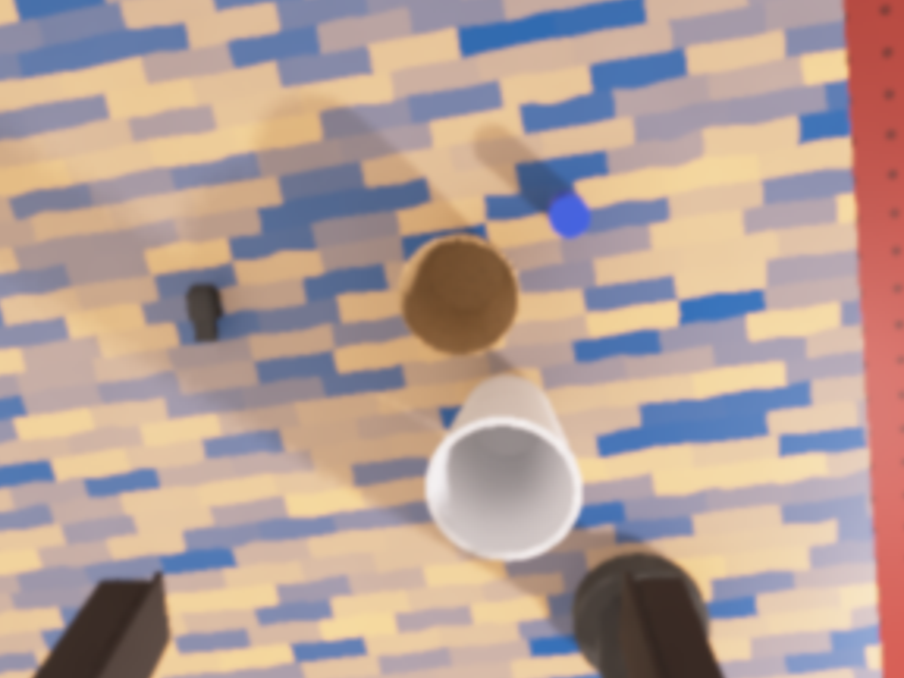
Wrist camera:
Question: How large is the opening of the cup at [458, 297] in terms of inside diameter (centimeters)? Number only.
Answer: 6

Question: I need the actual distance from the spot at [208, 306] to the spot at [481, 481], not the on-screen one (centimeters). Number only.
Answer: 20

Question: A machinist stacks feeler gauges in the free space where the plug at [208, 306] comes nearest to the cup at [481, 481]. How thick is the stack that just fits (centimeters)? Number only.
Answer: 16

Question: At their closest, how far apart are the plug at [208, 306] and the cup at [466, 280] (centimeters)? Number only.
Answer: 13

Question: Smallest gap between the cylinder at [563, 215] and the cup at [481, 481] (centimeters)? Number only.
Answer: 9

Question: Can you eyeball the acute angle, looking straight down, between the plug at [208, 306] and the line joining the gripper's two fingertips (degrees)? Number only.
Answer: 88

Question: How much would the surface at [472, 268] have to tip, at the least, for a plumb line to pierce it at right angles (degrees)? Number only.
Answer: 0

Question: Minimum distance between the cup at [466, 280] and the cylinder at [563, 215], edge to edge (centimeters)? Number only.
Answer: 3

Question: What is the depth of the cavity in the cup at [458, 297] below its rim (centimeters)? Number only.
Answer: 6

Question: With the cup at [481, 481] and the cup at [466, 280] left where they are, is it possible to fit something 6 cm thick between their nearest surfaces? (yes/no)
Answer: no

